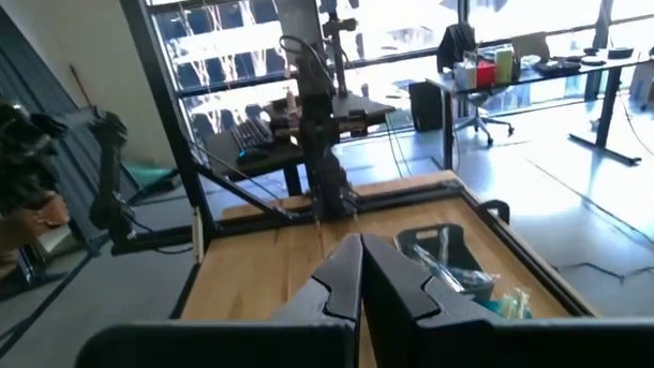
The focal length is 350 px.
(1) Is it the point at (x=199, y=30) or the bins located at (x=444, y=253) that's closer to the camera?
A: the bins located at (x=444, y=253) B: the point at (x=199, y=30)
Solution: A
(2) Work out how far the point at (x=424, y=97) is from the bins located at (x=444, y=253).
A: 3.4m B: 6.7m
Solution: A
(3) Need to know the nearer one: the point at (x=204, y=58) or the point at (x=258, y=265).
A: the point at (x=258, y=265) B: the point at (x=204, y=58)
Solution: A
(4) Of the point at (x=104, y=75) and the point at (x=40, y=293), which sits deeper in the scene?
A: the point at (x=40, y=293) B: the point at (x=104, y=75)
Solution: B
